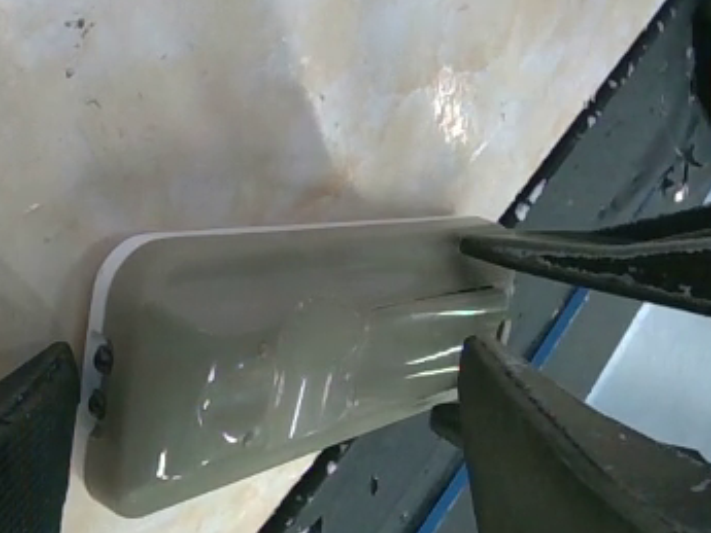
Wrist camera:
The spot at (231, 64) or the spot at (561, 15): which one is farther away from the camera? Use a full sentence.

Looking at the spot at (231, 64) and the spot at (561, 15), the one further back is the spot at (561, 15).

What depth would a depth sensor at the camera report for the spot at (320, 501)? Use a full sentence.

The spot at (320, 501) is at a depth of 23.0 centimetres.

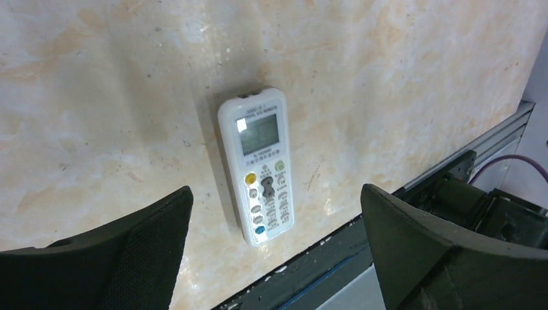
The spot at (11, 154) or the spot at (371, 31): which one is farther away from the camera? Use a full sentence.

Looking at the spot at (11, 154) and the spot at (371, 31), the one further back is the spot at (371, 31).

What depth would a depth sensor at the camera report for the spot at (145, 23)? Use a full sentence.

The spot at (145, 23) is at a depth of 14.8 centimetres.

